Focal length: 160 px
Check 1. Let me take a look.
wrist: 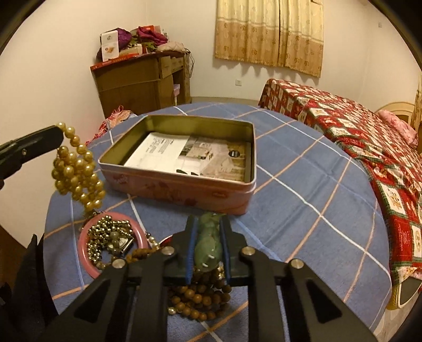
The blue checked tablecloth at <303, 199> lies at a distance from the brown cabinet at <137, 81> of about 1.254 metres.
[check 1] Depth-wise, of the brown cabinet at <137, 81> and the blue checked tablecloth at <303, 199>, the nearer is the blue checked tablecloth.
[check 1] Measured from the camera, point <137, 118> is 0.361 metres away.
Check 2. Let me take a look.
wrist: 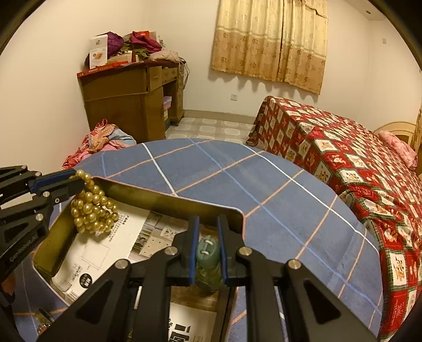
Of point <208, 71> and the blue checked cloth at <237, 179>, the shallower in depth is the blue checked cloth at <237, 179>.
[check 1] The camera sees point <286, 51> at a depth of 1.380 metres.
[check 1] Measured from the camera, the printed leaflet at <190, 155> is 0.257 metres away.
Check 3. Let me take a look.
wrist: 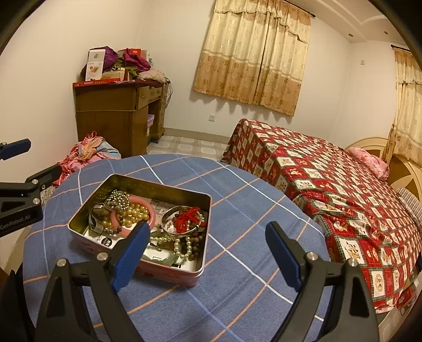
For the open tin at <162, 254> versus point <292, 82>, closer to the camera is the open tin at <162, 254>.
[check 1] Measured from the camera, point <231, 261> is 0.072 metres away.
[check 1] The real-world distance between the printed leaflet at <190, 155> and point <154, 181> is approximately 0.100 metres.
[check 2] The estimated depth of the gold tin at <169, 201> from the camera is 0.174 metres.
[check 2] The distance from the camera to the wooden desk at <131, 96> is 0.895 metres.
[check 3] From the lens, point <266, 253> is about 0.243 metres away.
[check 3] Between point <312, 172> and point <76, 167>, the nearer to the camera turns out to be point <312, 172>.
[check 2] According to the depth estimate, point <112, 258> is 0.145 metres from the camera.
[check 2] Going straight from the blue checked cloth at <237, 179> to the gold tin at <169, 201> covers 0.128 metres.
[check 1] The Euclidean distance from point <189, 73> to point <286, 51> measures 1.334 metres.
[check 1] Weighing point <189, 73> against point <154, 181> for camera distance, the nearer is point <154, 181>.
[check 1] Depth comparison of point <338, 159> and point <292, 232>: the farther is point <338, 159>.
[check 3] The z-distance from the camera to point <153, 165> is 0.399 metres.
